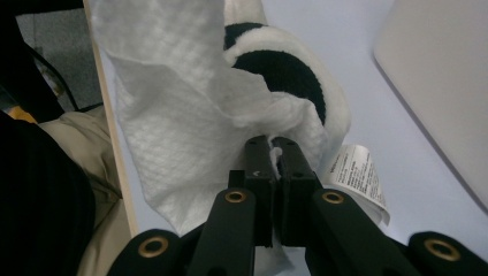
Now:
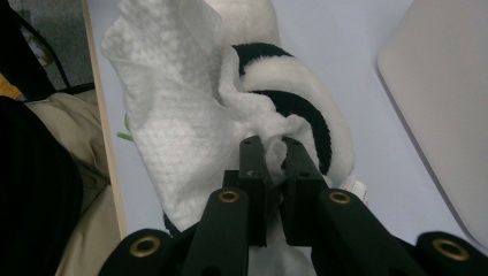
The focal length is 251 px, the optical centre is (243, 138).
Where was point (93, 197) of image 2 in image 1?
[106, 210]
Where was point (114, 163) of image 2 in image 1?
[124, 169]
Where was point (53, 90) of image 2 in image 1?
[63, 112]
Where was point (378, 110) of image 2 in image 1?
[379, 98]
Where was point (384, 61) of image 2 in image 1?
[380, 50]
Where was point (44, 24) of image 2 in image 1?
[55, 58]
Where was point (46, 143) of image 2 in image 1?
[59, 158]
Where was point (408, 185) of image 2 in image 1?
[418, 168]
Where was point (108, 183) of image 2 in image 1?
[120, 197]
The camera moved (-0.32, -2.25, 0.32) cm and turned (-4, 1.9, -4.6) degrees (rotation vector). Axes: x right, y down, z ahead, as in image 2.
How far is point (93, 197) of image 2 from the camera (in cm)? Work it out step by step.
Match in image 1: (106, 210)
Lens distortion: small
Without the rotation = (106, 210) rotated by (4, -1.9, 4.6) degrees = (93, 181)
Parallax in y = 181 - 197 = -16 px
Pixels from centre = 181 - 138 = 43 px
Depth = (focal length * move down - pixels from centre * move ahead) / parallax = (251 * (-2.25) - 43 * 0.32) / (-16) = (-564.75 - 13.76) / (-16) = -578.51 / (-16) = 36.2 cm
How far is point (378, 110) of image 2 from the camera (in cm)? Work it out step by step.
Match in image 1: (379, 98)
Lens distortion: small
Without the rotation = (379, 98) rotated by (4, -1.9, 4.6) degrees = (373, 91)
Parallax in y = 91 - 110 = -19 px
Pixels from centre = 91 - 138 = -47 px
Depth = (focal length * move down - pixels from centre * move ahead) / parallax = (251 * (-2.25) - (-47) * 0.32) / (-19) = (-564.75 - (-15.04)) / (-19) = -549.71 / (-19) = 28.9 cm
